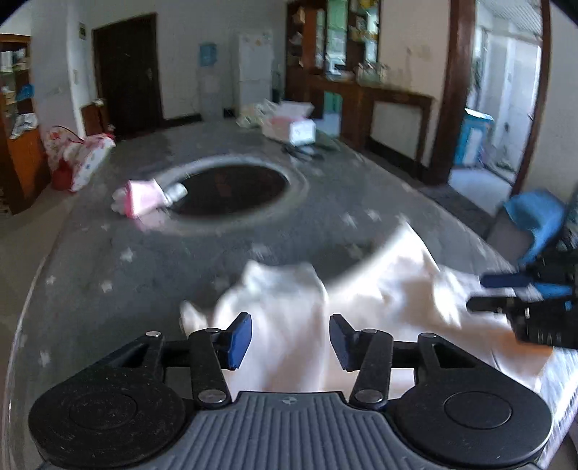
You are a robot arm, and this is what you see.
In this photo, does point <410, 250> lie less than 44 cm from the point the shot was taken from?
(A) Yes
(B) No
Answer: (A) Yes
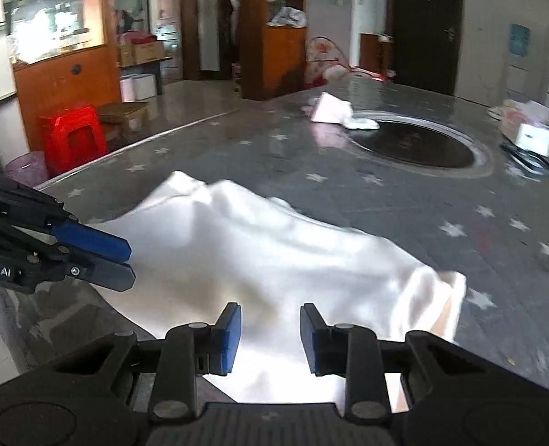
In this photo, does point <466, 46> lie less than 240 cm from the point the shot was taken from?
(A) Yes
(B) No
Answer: (B) No
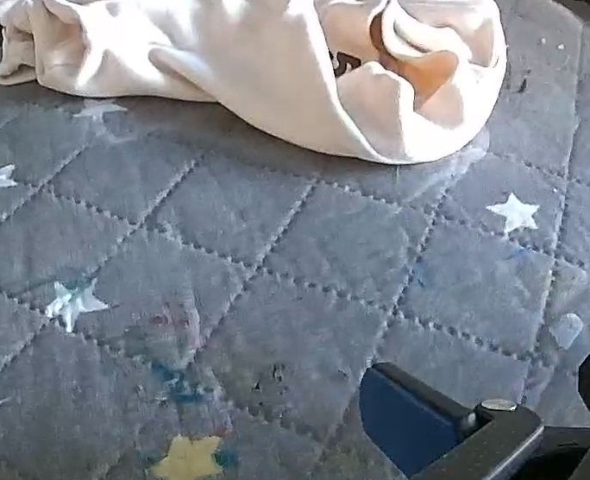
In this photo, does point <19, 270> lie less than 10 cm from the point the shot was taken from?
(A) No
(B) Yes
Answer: (A) No
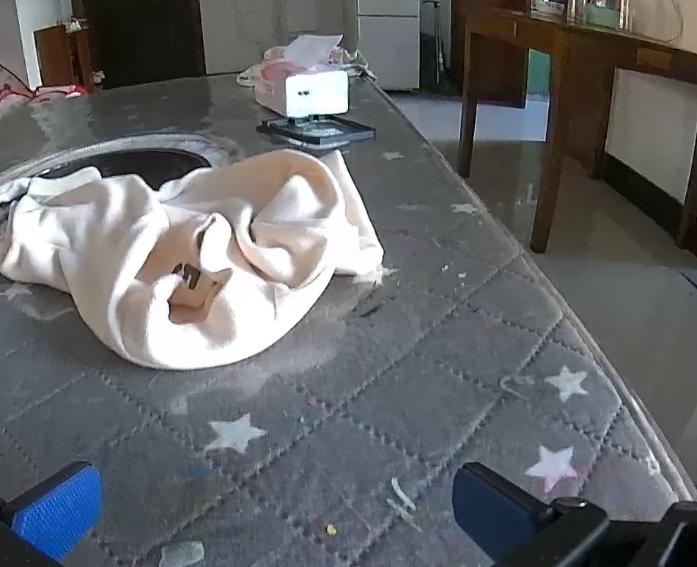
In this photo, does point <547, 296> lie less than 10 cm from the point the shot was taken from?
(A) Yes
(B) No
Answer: (B) No
